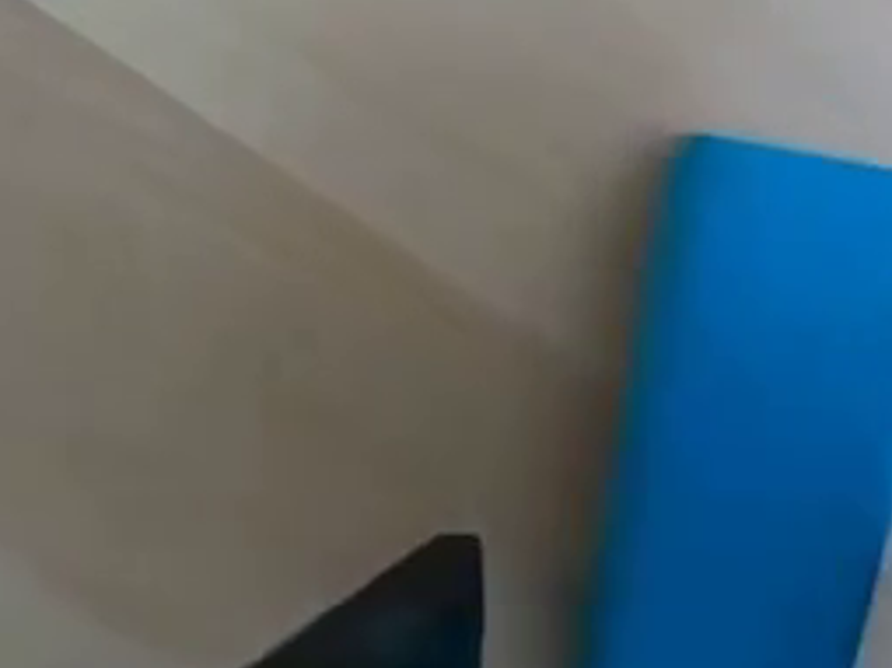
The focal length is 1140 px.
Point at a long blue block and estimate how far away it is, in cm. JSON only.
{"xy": [802, 243], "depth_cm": 9.9}
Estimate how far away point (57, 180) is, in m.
0.11
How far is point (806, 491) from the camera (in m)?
0.10
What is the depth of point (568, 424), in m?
0.12
